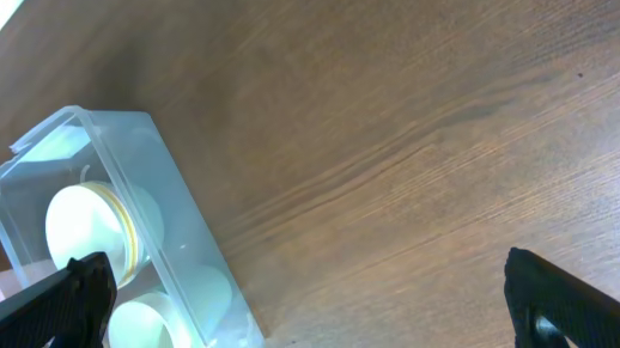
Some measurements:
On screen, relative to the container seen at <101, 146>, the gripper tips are lower.
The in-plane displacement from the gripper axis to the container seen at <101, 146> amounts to 18 cm left and 9 cm down.
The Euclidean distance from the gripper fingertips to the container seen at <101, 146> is 32 cm.
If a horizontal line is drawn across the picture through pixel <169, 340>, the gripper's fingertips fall above it.
